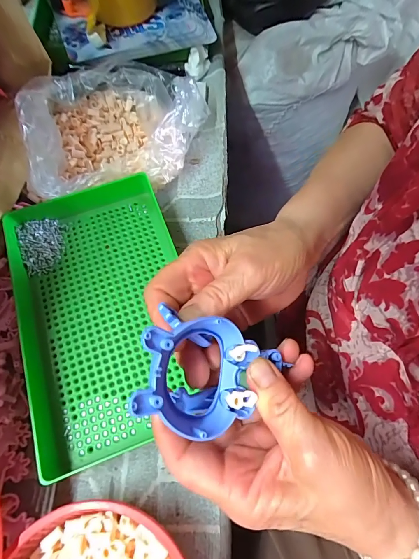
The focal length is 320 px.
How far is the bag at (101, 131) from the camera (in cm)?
34.7
